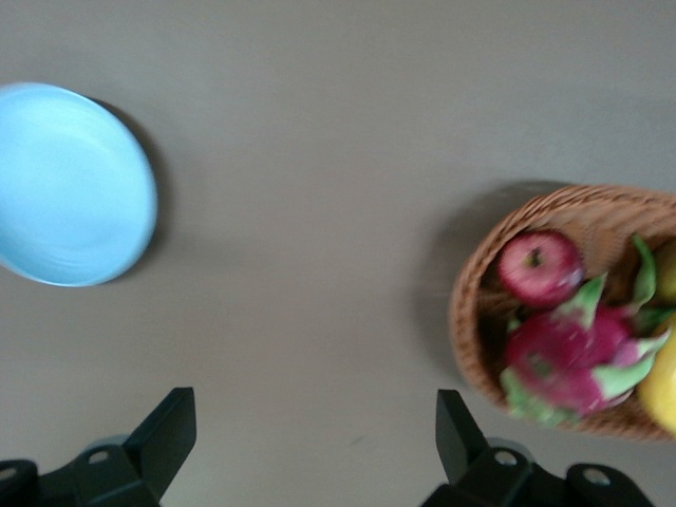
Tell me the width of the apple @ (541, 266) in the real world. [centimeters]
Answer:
Approx. 7.1 centimeters
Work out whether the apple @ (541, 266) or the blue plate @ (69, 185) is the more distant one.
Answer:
The blue plate
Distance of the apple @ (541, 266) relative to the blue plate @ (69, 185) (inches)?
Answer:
Approx. 18.4 inches
